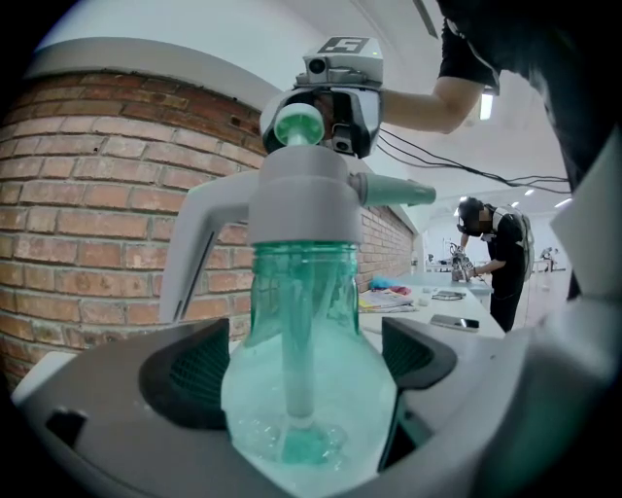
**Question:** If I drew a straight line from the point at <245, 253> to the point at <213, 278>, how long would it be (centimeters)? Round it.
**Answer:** About 10 centimetres.

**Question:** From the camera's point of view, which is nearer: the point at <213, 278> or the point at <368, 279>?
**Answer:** The nearer one is the point at <213, 278>.

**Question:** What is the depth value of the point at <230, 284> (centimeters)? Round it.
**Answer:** Its depth is about 33 centimetres.

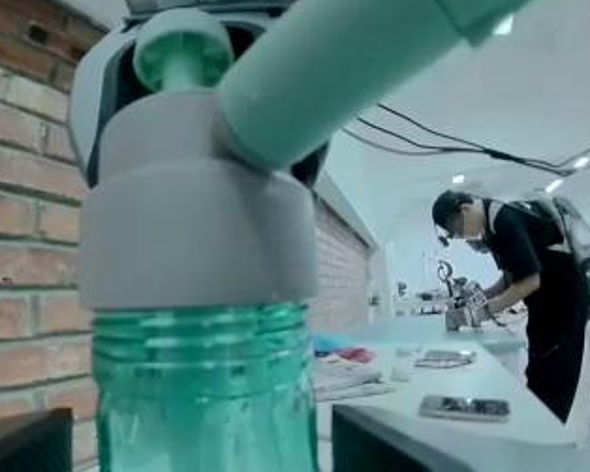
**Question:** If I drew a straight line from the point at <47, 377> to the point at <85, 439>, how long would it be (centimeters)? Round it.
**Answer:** About 10 centimetres.

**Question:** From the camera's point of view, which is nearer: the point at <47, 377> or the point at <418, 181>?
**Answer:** The nearer one is the point at <47, 377>.

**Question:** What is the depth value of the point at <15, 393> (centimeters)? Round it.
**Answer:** Its depth is about 18 centimetres.

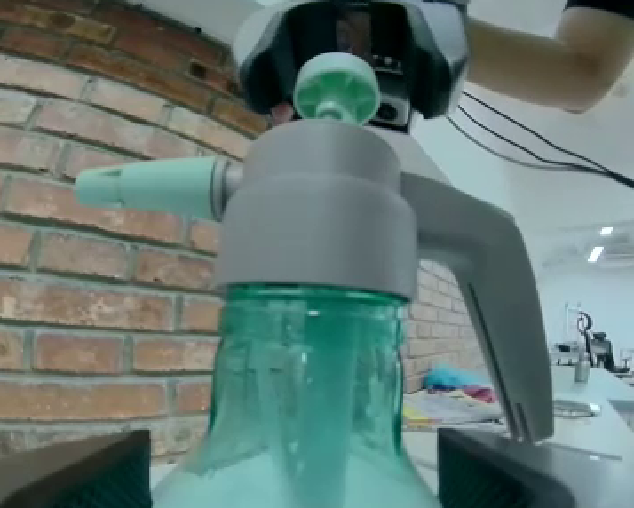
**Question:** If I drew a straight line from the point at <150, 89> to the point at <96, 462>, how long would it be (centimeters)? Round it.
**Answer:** About 47 centimetres.

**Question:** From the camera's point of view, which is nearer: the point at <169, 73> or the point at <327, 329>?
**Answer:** The nearer one is the point at <327, 329>.

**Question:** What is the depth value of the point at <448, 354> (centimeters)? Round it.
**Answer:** Its depth is about 103 centimetres.

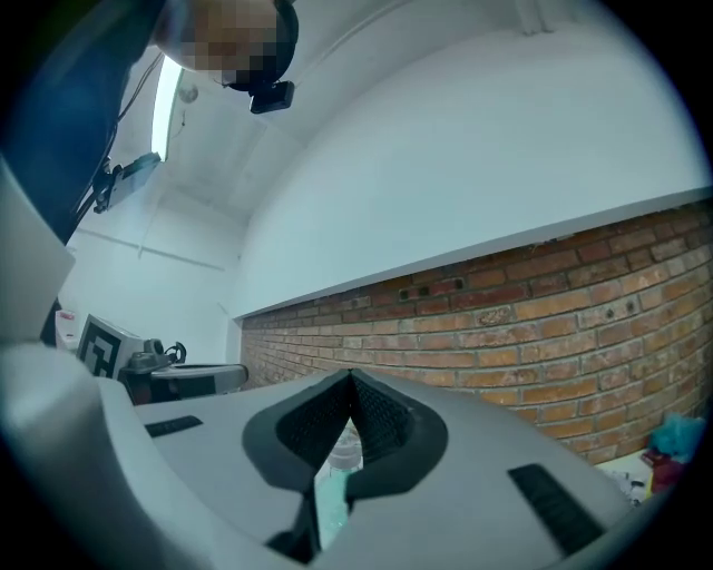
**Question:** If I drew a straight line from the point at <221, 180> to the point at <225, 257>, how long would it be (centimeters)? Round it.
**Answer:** About 111 centimetres.

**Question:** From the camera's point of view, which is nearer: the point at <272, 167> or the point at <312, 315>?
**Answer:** The nearer one is the point at <312, 315>.

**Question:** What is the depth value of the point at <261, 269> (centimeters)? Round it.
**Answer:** Its depth is about 137 centimetres.

